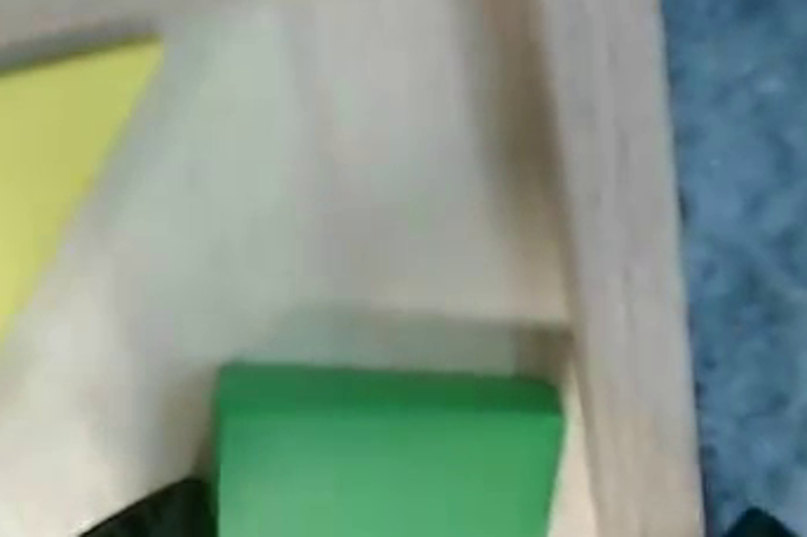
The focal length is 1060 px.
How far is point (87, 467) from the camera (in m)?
0.112
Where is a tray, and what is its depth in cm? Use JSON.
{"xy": [599, 102], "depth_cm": 9.0}
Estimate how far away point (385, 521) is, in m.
0.111
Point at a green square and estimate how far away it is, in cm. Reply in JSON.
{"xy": [378, 521], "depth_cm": 11.1}
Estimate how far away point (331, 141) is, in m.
0.098
